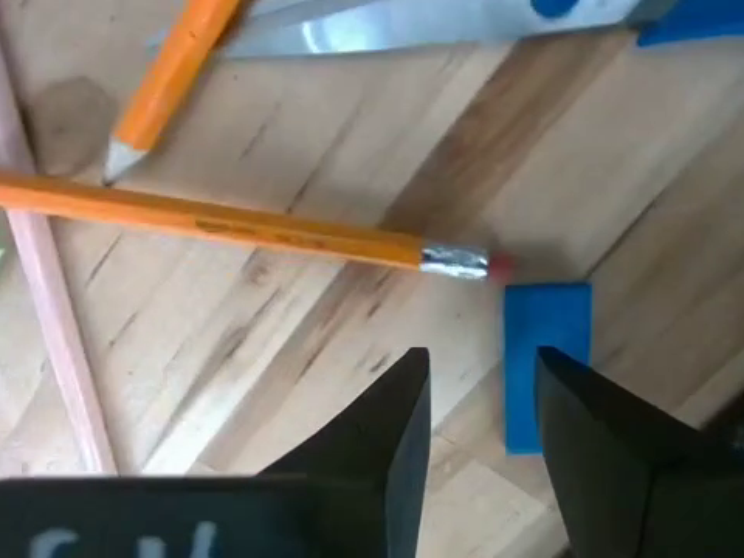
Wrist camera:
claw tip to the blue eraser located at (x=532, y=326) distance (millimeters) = 14
